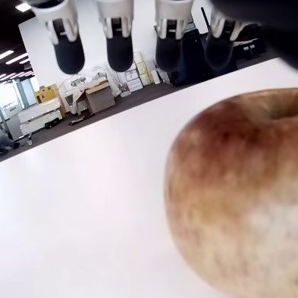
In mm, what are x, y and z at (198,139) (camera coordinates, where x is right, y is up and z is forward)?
(14, 3, 88)

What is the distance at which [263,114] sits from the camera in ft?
0.299

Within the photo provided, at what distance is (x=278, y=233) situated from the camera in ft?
0.221

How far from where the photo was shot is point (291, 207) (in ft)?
0.217

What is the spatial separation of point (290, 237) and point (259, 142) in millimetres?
25

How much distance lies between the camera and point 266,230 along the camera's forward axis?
69mm

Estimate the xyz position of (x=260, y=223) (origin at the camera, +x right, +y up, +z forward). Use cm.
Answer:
(2.6, -1.7, 6.9)

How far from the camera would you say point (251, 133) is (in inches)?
3.09

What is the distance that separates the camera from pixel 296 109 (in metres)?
0.093

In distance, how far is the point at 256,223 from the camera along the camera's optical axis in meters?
0.070

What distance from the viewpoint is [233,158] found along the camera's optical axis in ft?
0.252

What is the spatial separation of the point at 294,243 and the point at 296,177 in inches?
0.62

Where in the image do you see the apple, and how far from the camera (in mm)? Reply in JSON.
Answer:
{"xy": [282, 196], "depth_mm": 67}
